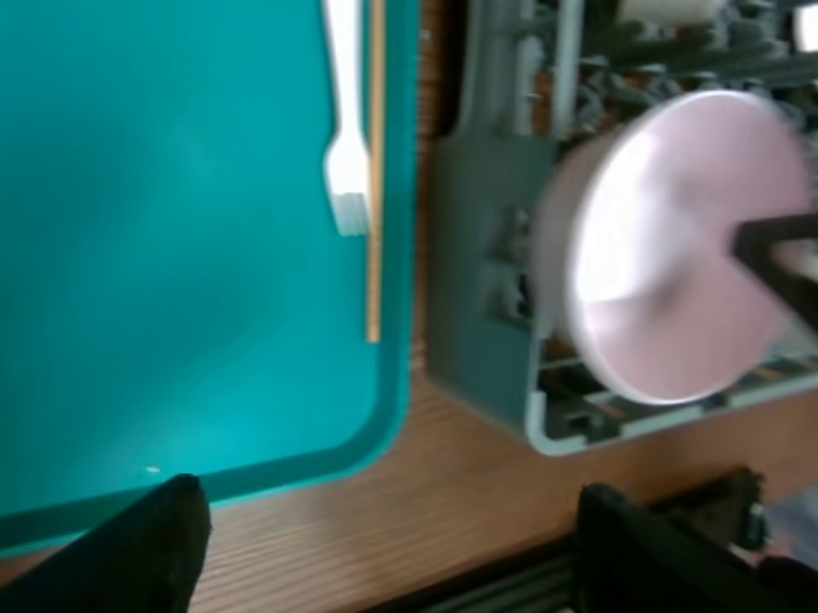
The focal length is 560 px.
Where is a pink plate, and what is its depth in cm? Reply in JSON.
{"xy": [670, 320], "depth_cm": 26.2}
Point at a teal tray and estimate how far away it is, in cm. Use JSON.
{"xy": [106, 273], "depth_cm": 27.4}
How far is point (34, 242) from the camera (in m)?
0.258
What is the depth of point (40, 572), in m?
0.061
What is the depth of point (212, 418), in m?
0.315
